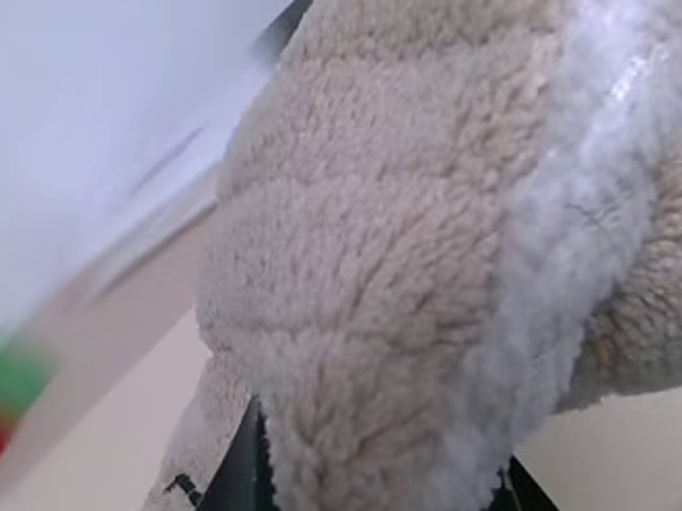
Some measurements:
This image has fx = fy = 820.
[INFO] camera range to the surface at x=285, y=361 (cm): 7
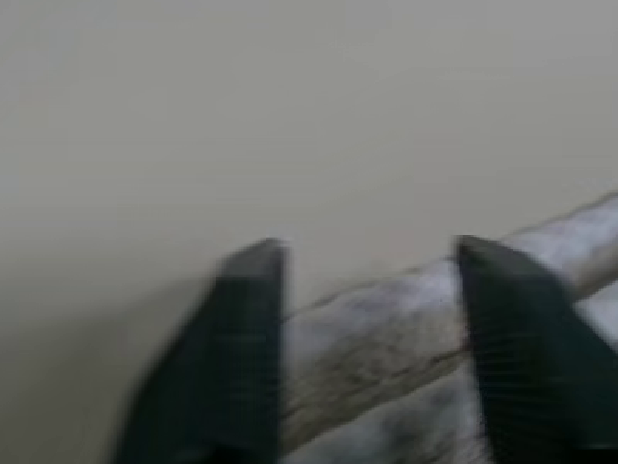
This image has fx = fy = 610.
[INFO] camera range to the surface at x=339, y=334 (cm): 11
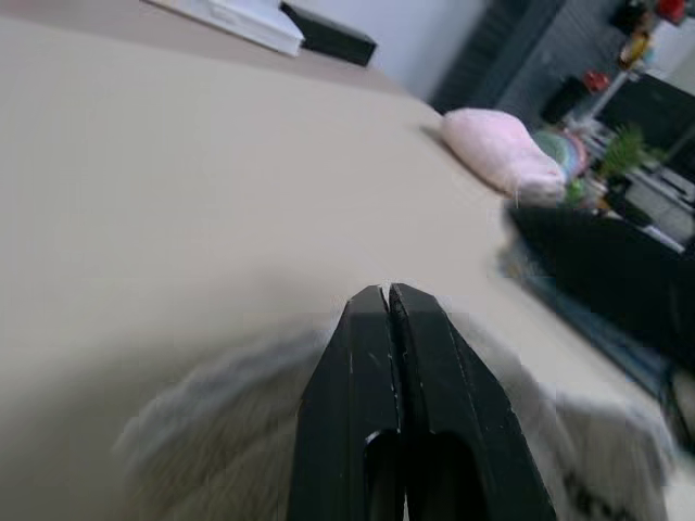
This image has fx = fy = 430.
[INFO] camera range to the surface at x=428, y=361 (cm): 7
